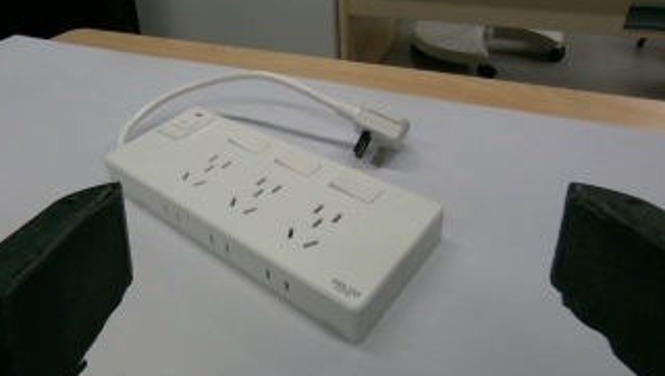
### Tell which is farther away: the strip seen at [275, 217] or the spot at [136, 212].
The spot at [136, 212] is the more distant one.

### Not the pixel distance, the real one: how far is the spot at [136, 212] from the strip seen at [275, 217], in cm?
I'd say 10.8 cm.

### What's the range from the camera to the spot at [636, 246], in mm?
Looks like 77 mm.

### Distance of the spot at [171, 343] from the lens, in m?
Roughly 0.215 m.

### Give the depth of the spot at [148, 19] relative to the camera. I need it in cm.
176.2 cm or so.

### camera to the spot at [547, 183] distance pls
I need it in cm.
It's about 30.2 cm away.

